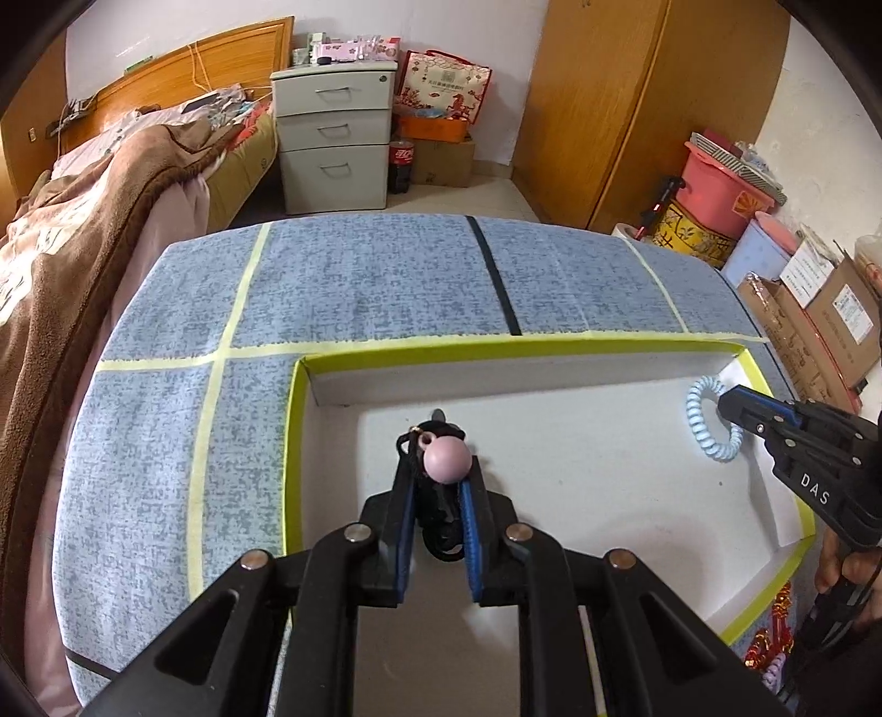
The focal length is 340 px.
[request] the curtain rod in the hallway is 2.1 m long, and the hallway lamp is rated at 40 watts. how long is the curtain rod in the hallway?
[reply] the curtain rod is 2.1 m long.
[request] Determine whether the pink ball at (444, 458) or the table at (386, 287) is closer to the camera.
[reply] pink ball
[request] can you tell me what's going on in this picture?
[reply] two black grippers are working over a shallow white box with a yellow-green rim, set on a blue-grey cloth in a bedroom with a bed, drawers and a wooden wardrobe.
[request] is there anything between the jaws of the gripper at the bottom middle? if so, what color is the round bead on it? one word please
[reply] pink
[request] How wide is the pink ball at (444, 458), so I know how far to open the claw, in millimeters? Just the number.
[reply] 16
